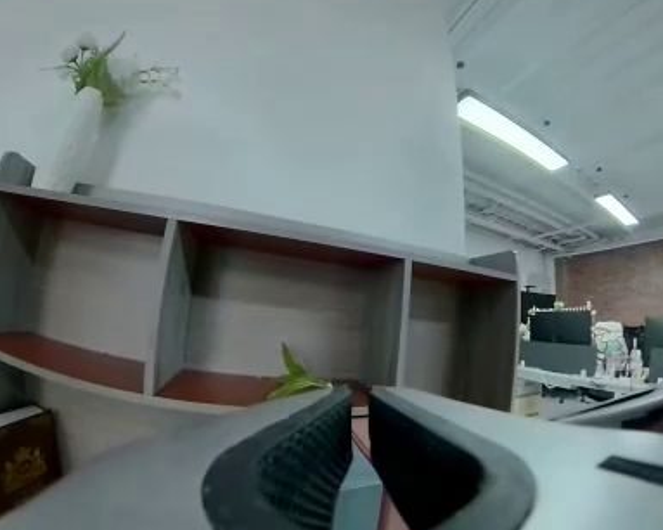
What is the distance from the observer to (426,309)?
0.502 m

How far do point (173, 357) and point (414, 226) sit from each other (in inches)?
19.34

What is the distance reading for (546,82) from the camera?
129.3 centimetres

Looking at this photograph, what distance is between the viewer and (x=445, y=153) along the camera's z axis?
1.936ft

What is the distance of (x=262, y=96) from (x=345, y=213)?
11.98 inches

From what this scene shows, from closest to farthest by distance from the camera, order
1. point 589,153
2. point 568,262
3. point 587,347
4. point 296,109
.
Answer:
1. point 296,109
2. point 587,347
3. point 589,153
4. point 568,262

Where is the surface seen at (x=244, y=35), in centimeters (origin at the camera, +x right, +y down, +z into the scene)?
(-21.6, -53.8, 48.4)

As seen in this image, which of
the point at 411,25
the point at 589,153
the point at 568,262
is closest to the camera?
the point at 411,25

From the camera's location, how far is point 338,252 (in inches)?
14.11

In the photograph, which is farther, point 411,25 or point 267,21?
point 411,25

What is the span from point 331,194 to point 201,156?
25.1 cm

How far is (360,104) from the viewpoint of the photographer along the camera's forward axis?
0.539m

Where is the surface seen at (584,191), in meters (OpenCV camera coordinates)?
(3.038, -0.890, 2.263)

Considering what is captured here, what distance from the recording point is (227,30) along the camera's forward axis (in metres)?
0.474

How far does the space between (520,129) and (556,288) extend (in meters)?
4.195

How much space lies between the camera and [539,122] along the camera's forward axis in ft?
5.514

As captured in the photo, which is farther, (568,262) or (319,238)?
(568,262)

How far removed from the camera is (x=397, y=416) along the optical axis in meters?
0.089

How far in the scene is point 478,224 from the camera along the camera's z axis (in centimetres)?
347.2

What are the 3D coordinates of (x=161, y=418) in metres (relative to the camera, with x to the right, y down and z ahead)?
(-0.272, 0.242, 0.346)

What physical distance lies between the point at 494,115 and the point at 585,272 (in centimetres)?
427.3

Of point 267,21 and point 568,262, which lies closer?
point 267,21

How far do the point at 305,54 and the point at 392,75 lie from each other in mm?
231
